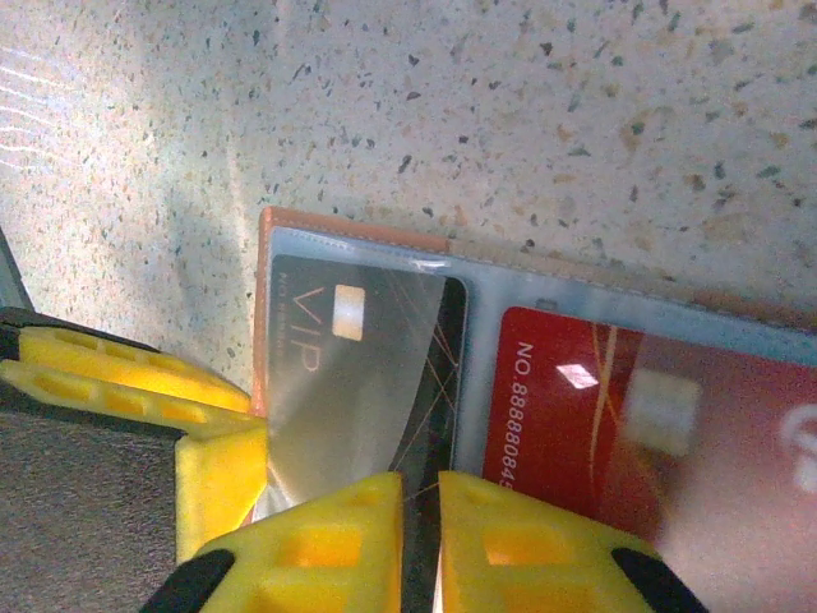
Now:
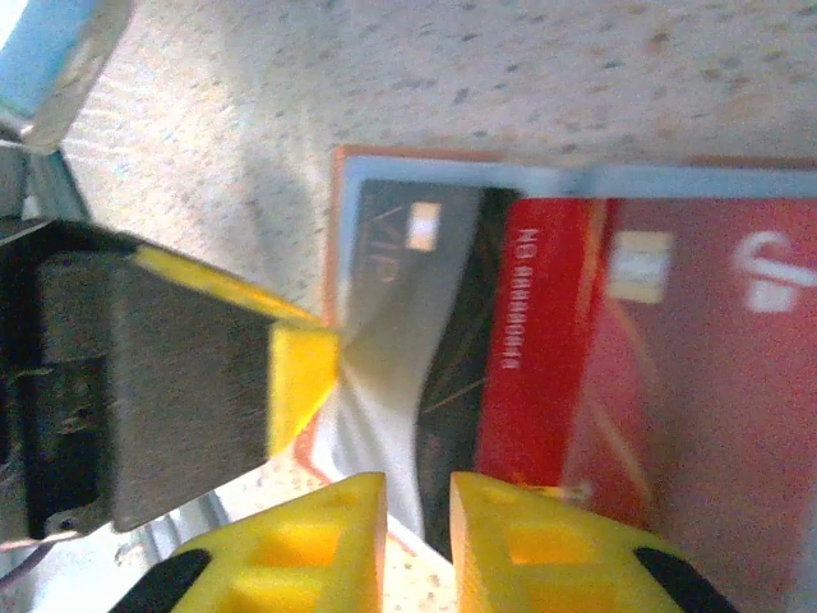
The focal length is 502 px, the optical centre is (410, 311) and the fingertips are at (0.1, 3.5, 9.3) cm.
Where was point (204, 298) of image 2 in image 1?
[92, 418]
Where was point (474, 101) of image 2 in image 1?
[419, 172]
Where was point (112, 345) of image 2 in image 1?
out of view
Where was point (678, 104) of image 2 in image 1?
[657, 211]
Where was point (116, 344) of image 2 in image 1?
out of view
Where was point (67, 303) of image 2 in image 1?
out of view
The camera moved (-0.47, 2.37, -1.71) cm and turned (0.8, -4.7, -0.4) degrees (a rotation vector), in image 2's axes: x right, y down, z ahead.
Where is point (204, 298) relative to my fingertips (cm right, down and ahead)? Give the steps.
Same point in image 1: (92, 418)
Lens distortion: small
Corrected for the turn = (92, 418) rotated by (-0.8, 4.7, 0.4) degrees = (145, 418)
Parallax in y = 418 - 298 = 120 px
Pixels from centre = 418 - 311 = 107 px
Depth = (focal length * move down - pixels from centre * move ahead) / parallax = (502 * 2.37 - 107 * (-1.71)) / 120 = (1189.74 - (-182.97)) / 120 = 1372.71 / 120 = 11.4 cm
Right of the camera = (x - centre x) * depth / focal length = (204 - 410) * 11.4 / 502 = -4.7 cm
Down from the camera = (y - centre y) * depth / focal length = (298 - 311) * 11.4 / 502 = -0.3 cm
From the fingertips = (right, down, depth) - fingertips = (-4.7, -0.3, 11.4) - (0.1, 3.5, 9.3) = (-4.8, -3.8, 2.1) cm
Would the fingertips close on that exact spot? no
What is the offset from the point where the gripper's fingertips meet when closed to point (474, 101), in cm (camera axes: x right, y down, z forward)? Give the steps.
Same point in image 1: (419, 172)
Lens distortion: small
Corrected for the turn = (419, 172) rotated by (-0.8, 4.7, 0.4) degrees = (461, 179)
Parallax in y = 179 - 101 = 78 px
Pixels from centre = 179 - 311 = -132 px
Depth = (focal length * move down - pixels from centre * move ahead) / parallax = (502 * 2.37 - (-132) * (-1.71)) / 78 = (1189.74 - 225.72) / 78 = 964.02 / 78 = 12.4 cm
Right of the camera = (x - centre x) * depth / focal length = (474 - 410) * 12.4 / 502 = 1.6 cm
Down from the camera = (y - centre y) * depth / focal length = (101 - 311) * 12.4 / 502 = -5.2 cm
From the fingertips = (right, down, depth) - fingertips = (1.6, -5.2, 12.4) - (0.1, 3.5, 9.3) = (1.5, -8.7, 3.1) cm
Would the fingertips close on that exact spot? no
